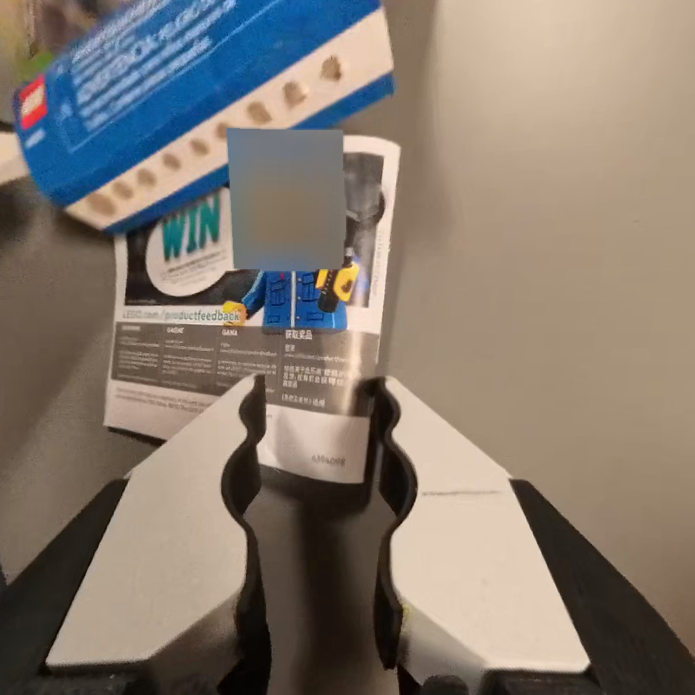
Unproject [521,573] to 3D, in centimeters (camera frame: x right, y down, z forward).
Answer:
(2.7, 3.5, 7.2)

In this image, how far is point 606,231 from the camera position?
0.451ft

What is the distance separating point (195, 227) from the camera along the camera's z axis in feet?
0.667

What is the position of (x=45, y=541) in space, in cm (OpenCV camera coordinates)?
(-15.6, 10.1, 22.9)

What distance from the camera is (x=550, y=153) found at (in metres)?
0.148

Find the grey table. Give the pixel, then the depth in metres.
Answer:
[622,221], 0.136 metres

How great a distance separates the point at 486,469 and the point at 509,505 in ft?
0.035

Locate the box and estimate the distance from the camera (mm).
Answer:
(213, 64), 158 mm

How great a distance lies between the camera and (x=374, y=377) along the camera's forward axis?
16.0 cm

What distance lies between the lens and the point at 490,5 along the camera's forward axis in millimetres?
164

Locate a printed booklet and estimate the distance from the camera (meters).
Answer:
[244,334], 0.187 meters

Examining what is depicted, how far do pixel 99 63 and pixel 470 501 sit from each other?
18.1 cm

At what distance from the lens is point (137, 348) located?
215mm

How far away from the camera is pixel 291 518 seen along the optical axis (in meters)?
0.166

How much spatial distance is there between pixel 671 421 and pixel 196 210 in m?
0.177

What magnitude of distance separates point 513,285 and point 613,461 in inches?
2.15

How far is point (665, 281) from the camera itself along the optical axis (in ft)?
0.423
